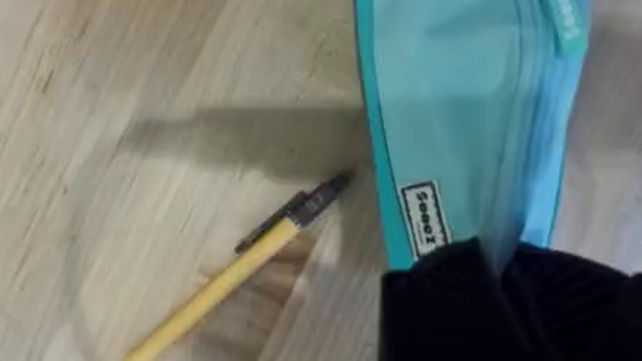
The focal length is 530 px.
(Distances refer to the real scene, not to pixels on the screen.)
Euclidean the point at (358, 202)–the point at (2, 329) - 179 mm
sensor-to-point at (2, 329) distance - 262 mm
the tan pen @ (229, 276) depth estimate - 255 mm
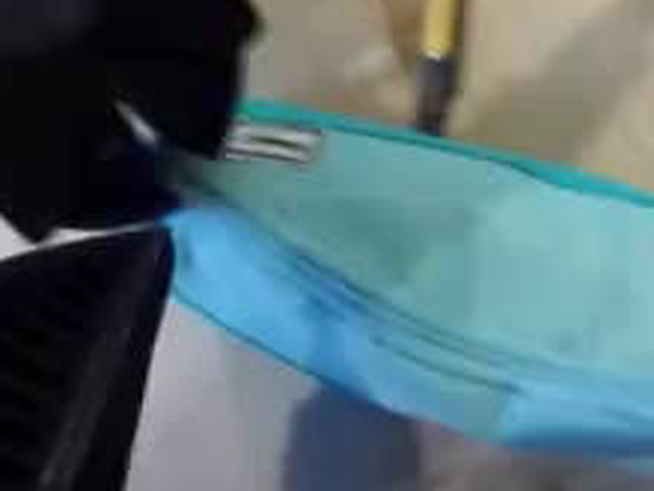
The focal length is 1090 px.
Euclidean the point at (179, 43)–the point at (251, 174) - 62 mm
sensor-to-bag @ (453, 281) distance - 317 mm
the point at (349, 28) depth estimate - 406 mm
